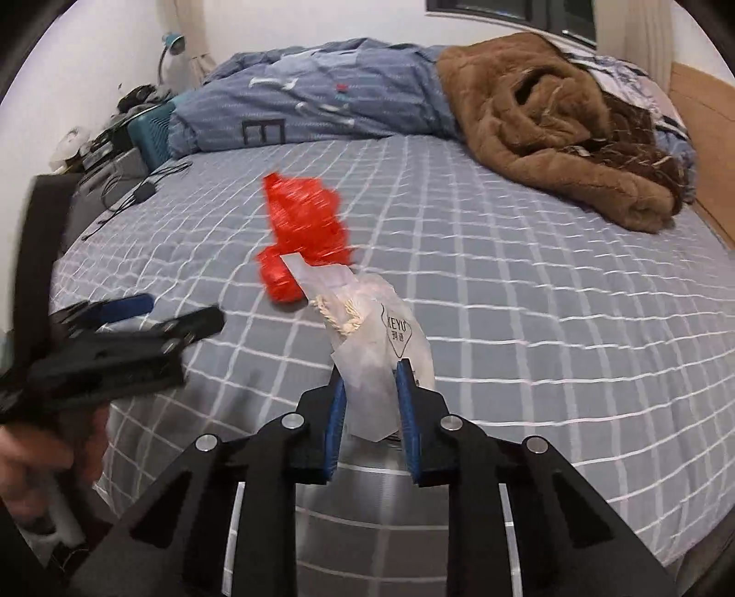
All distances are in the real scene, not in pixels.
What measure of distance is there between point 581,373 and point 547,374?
1.53 inches

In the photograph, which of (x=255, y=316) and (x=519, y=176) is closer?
(x=255, y=316)

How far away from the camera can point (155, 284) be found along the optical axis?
298 mm

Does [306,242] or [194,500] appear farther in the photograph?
[306,242]

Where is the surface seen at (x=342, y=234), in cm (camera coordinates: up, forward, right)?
(5.7, 24.3, -2.8)

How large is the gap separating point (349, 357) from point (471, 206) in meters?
0.359

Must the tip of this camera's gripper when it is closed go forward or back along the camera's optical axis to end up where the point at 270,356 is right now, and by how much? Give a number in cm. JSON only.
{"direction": "forward", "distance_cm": 9.7}

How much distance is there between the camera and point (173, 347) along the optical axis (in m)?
0.098

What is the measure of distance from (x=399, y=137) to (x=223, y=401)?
0.715 metres

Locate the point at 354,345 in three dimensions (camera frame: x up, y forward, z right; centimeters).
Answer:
(-1.8, 10.8, -0.8)

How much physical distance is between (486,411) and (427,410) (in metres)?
0.130

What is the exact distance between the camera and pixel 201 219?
0.402m

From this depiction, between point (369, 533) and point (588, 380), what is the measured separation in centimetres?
21.2

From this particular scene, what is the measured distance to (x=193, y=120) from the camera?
66.2cm

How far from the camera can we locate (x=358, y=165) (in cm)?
53.0

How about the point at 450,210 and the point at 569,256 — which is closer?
the point at 569,256

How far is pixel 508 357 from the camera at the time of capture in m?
0.213

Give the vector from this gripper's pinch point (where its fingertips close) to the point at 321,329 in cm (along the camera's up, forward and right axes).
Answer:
(1.0, 11.3, -4.7)

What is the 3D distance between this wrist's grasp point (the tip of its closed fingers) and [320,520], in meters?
0.103

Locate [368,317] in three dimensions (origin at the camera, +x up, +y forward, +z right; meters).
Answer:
(-0.007, 0.116, -0.003)

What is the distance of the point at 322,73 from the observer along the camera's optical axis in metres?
0.610

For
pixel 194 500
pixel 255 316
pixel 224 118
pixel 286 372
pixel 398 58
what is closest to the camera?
pixel 194 500

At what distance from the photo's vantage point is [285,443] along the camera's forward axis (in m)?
0.065

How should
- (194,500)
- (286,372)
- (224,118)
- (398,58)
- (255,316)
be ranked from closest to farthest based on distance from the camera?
(194,500) → (286,372) → (255,316) → (398,58) → (224,118)

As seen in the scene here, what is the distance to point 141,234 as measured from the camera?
39.9 cm

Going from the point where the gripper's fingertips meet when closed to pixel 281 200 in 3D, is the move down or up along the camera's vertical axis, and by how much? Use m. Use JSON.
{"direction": "up", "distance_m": 0.119}

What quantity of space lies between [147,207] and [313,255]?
608mm
